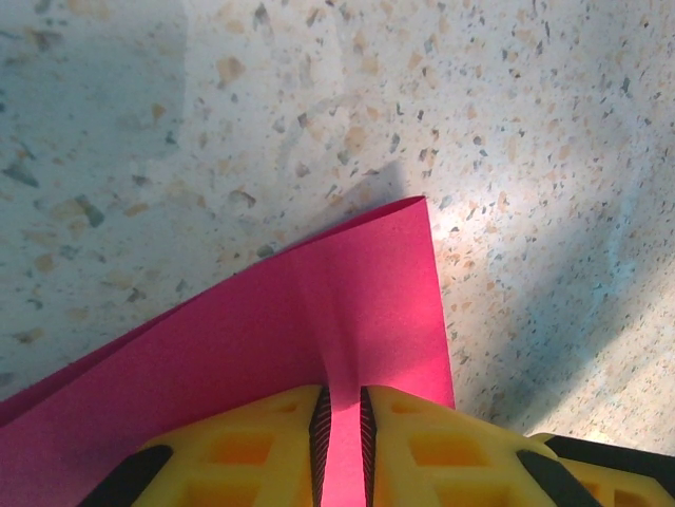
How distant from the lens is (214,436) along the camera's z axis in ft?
0.22

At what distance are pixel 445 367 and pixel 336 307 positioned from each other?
0.04 meters

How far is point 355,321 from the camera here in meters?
0.09

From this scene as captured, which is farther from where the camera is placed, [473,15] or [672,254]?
[672,254]

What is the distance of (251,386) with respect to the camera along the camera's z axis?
0.08 m

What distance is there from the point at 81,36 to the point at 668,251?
0.20 meters

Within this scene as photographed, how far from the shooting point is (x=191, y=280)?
6.8cm

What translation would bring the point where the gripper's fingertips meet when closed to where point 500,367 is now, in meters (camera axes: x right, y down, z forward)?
(0.050, 0.002, 0.036)

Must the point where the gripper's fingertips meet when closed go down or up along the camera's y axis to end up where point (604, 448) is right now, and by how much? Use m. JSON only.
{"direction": "down", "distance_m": 0.019}

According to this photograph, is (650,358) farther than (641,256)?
Yes

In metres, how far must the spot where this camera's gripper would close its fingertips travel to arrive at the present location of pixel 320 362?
0.01

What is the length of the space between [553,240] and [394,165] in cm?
6.6

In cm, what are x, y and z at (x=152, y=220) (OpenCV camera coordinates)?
(-2.8, -0.5, 6.1)

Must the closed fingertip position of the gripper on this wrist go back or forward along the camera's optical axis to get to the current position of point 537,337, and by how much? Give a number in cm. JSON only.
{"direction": "forward", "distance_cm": 4.1}

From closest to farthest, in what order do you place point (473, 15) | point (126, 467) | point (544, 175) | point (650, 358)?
point (126, 467), point (473, 15), point (544, 175), point (650, 358)

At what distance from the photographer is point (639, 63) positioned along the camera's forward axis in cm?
11.1

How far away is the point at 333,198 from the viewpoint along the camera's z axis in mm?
76

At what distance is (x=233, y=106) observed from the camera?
0.06m

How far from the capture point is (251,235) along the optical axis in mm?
70

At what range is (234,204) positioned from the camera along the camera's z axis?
0.220 feet

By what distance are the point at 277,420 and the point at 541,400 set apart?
123 mm

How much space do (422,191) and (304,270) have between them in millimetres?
31

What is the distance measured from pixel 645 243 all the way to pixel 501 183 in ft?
0.31

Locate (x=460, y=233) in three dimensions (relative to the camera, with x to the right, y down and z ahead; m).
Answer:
(0.029, -0.004, 0.097)

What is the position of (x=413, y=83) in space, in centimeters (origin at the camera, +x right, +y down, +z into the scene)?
(1.4, -3.2, 7.7)

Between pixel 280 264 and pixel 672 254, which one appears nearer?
pixel 280 264

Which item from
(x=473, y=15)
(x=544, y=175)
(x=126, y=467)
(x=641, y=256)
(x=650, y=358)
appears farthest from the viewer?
(x=650, y=358)
